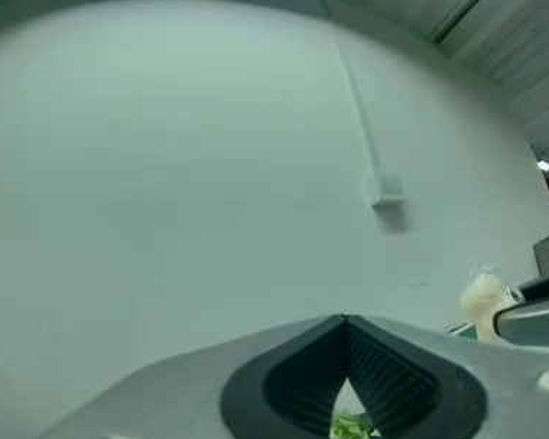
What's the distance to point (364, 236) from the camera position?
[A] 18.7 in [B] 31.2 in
[A] 18.7 in
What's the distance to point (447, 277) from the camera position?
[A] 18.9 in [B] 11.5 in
[A] 18.9 in
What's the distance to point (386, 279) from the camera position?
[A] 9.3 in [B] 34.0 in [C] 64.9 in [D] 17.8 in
[D] 17.8 in
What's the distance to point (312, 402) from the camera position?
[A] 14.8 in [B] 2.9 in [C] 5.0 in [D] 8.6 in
[B] 2.9 in
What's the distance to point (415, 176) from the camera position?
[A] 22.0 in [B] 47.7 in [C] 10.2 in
[A] 22.0 in
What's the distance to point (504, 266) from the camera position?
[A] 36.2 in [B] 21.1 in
[B] 21.1 in
